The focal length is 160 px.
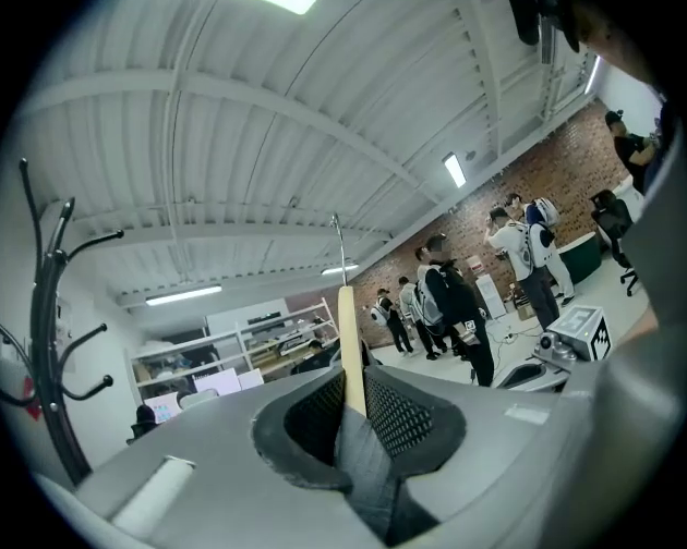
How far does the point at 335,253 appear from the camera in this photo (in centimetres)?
381.3

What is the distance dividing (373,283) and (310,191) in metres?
3.20

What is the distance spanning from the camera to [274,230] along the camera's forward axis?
2.04 m

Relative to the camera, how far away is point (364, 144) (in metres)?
1.31

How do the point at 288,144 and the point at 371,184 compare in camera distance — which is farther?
the point at 371,184

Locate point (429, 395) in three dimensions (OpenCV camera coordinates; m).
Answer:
(0.039, 0.056, 0.060)

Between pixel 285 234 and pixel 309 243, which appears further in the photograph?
pixel 309 243

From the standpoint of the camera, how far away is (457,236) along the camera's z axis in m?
2.88

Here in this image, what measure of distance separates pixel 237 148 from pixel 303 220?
4.403ft

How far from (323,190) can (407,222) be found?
2658 mm

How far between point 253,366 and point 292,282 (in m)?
2.12

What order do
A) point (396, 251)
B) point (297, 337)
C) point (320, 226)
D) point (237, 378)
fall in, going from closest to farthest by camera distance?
point (237, 378) < point (320, 226) < point (297, 337) < point (396, 251)

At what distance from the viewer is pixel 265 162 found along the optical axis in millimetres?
1268

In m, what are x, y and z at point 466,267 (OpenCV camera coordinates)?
(2.446, -0.146, 2.823)

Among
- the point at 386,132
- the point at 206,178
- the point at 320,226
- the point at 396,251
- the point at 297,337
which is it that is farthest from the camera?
the point at 396,251

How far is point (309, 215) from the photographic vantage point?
2237mm

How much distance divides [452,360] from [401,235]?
2.81 meters

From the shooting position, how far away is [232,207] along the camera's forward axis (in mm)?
1527

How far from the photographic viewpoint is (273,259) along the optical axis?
9.570 feet

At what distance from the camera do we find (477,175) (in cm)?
235.0

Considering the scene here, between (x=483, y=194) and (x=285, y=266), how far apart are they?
425.0 cm

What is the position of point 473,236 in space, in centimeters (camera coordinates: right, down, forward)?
(252.8, -73.9, 265.3)

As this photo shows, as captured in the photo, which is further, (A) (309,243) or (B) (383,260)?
(B) (383,260)
